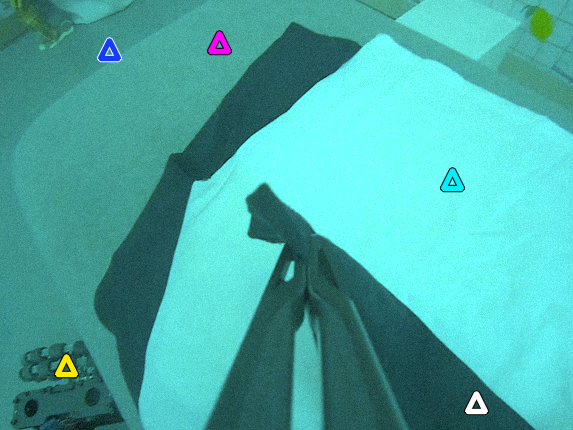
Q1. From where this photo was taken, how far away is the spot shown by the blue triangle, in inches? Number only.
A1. 47.1

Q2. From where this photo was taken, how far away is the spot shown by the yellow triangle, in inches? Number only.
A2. 18.0

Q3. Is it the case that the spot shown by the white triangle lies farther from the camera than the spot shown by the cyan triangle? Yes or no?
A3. No.

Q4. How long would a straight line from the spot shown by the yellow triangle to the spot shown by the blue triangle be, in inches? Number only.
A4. 48.1

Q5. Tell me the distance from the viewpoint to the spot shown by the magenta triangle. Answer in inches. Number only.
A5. 15.8

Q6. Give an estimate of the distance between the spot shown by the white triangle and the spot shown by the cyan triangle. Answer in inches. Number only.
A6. 6.6

